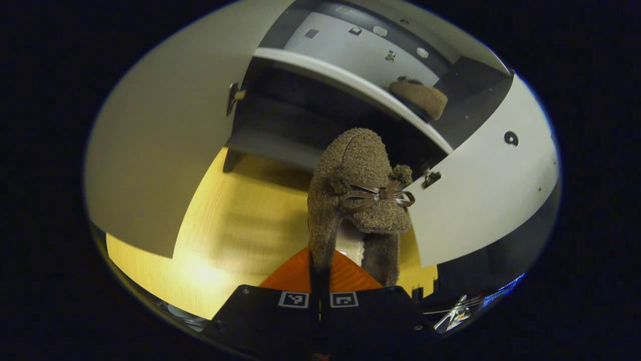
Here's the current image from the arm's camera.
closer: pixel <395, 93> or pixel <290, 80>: pixel <395, 93>
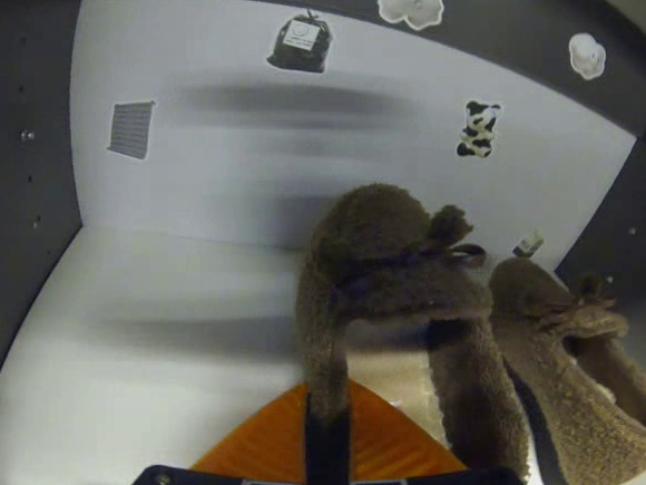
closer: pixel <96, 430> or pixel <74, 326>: pixel <96, 430>
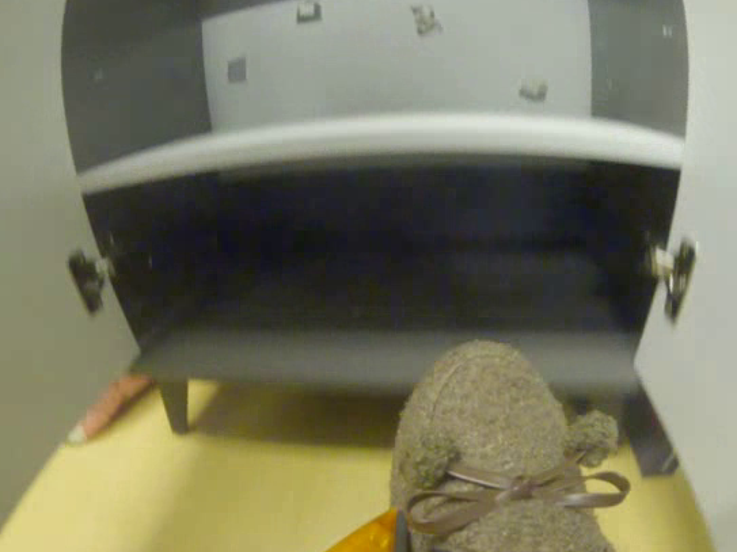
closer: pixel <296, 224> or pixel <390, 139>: pixel <390, 139>
